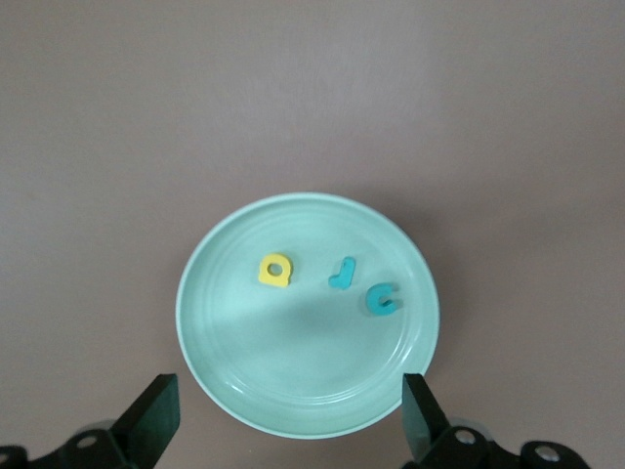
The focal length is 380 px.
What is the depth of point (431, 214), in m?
0.292
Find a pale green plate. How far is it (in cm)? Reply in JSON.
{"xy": [307, 405], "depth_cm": 31.7}
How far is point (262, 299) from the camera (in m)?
0.304
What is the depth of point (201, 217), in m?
0.297
